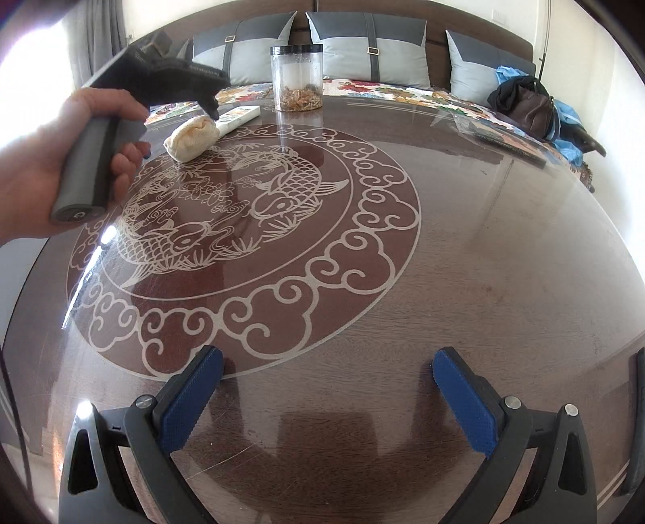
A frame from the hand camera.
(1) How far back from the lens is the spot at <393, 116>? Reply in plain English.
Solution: Maybe 33 centimeters.
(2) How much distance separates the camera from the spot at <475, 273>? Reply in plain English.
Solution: Approximately 14 centimeters.
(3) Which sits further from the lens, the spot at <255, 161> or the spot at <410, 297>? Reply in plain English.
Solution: Farther: the spot at <255, 161>
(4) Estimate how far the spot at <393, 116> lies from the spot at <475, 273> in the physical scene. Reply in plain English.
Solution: About 31 centimeters apart.
